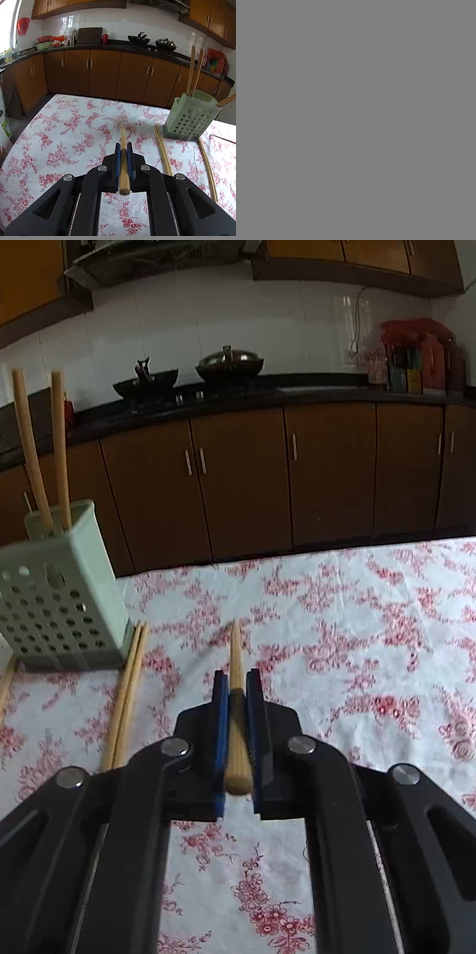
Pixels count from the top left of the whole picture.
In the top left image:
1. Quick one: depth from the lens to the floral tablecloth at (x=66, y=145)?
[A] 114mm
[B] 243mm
B
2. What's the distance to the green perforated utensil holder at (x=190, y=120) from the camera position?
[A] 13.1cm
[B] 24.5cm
B
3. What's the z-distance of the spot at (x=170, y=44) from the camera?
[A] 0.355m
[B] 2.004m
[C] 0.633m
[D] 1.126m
D
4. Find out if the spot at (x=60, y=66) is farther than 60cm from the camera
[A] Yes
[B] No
A
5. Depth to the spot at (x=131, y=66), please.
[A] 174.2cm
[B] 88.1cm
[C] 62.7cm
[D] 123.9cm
D
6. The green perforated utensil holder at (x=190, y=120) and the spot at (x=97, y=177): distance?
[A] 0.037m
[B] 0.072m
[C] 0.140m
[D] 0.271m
D
